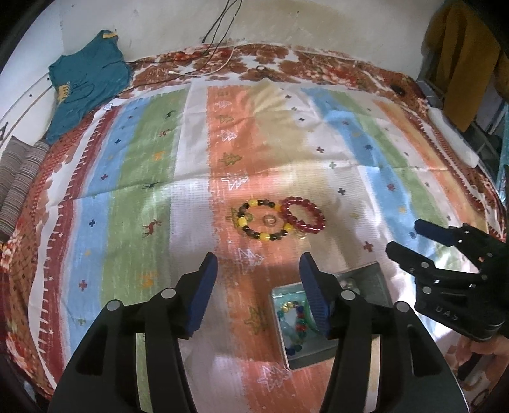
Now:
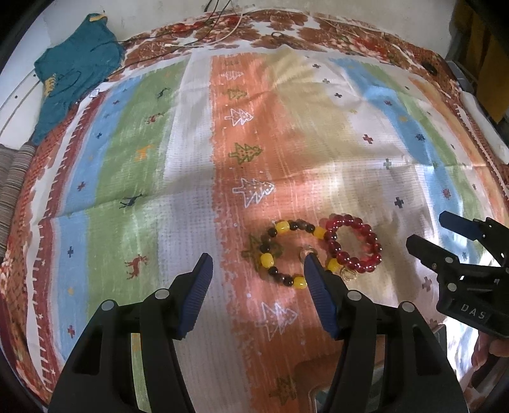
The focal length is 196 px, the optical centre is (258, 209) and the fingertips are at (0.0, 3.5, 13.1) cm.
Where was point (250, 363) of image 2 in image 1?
[229, 291]
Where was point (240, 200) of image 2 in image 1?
[226, 185]
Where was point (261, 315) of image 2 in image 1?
[237, 255]
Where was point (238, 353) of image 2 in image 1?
[221, 281]
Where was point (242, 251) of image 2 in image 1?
[226, 216]
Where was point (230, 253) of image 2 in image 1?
[218, 217]
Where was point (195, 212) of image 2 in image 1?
[196, 192]
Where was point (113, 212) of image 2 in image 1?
[136, 192]
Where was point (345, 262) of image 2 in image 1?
[296, 224]
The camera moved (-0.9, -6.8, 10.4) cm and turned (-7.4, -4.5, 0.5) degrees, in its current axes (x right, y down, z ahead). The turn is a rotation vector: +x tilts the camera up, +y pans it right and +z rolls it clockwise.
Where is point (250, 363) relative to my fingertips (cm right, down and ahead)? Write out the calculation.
Same point in image 1: (229, 291)
Lens distortion: too large to triangulate
Depth by eye: about 13.8 cm
Right of the camera: about -0.7 cm
Down from the camera: about 14.1 cm
From the fingertips = (right, down, depth) - fingertips = (-0.7, 14.1, 13.8) - (0.0, 3.5, 13.1) = (-0.7, 10.6, 0.7) cm
Between the fingers? no
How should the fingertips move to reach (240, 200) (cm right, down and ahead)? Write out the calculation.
Same point in image 1: (226, 185)
Lens distortion: small
Without the rotation = (226, 185) rotated by (7.4, 4.5, -0.5) degrees = (241, 159)
Disparity in y = 159 - 200 = -41 px
Pixels from centre = 159 - 209 = -50 px
Depth = (focal length * move down - pixels from centre * move ahead) / disparity = (196 * (-6.8) - (-50) * 10.4) / (-41) = (-1332.8 - (-520)) / (-41) = -812.8 / (-41) = 19.8 cm
Right of the camera = (x - centre x) * depth / focal length = (240 - 258) * 19.8 / 196 = -1.8 cm
Down from the camera = (y - centre y) * depth / focal length = (200 - 209) * 19.8 / 196 = -0.9 cm
From the fingertips = (right, down, depth) - fingertips = (-1.8, -0.9, 19.8) - (0.0, 3.5, 13.1) = (-1.8, -4.4, 6.7) cm
Between the fingers? no
